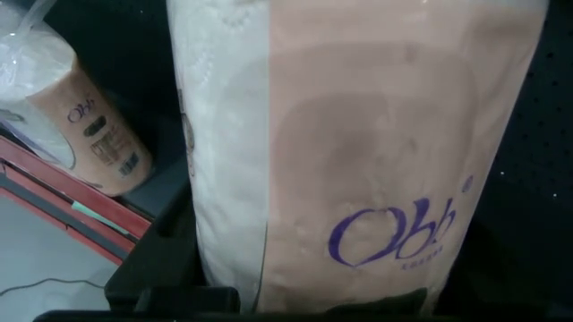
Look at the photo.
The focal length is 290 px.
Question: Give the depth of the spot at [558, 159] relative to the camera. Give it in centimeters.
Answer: 38.0

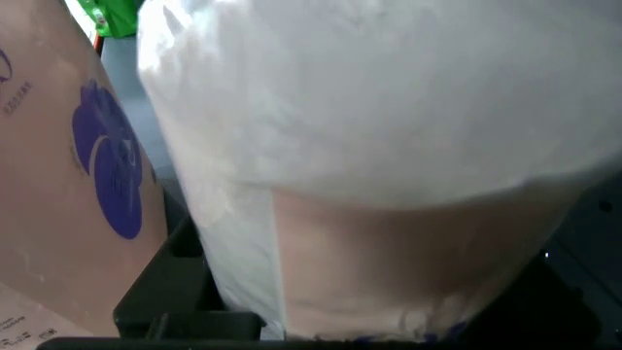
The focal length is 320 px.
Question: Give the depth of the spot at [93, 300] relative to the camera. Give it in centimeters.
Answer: 13.4

